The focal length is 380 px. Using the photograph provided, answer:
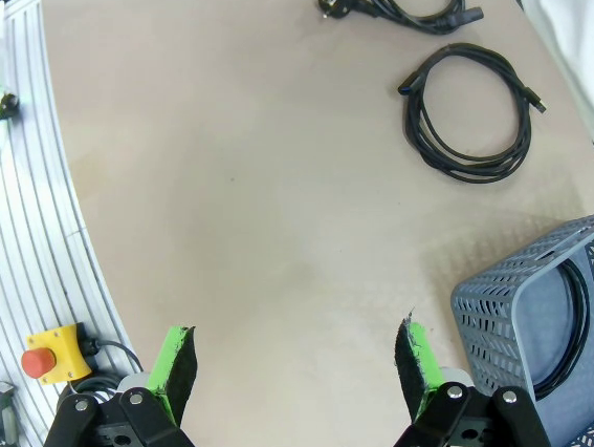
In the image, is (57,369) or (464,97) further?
(57,369)

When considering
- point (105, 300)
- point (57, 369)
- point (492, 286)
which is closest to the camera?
point (492, 286)

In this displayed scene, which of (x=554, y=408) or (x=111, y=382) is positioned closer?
(x=554, y=408)

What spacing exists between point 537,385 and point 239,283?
0.36 metres

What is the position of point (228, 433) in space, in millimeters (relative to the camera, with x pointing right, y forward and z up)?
(-68, 332, -208)

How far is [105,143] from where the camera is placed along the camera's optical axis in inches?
13.82

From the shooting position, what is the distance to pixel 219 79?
0.36 m

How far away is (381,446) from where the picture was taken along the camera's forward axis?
33.8 cm

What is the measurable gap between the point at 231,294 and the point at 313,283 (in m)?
0.08

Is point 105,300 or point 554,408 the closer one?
point 554,408

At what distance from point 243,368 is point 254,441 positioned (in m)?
0.08

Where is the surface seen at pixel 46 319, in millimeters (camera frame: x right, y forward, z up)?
(-374, 467, -142)

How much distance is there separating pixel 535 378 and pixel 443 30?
16.24 inches

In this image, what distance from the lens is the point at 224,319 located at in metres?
0.34

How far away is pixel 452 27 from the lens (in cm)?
37.0

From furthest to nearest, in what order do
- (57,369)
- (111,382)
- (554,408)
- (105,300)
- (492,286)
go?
(105,300) > (111,382) > (57,369) > (554,408) > (492,286)

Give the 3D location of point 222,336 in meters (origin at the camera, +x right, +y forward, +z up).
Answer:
(-0.070, 0.341, -0.106)

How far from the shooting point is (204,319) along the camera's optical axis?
342 millimetres

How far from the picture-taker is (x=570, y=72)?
0.37 metres

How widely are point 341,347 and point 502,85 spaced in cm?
34.7

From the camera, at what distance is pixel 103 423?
0.08 metres

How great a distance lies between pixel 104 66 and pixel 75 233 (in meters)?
0.25

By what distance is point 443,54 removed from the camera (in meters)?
0.37
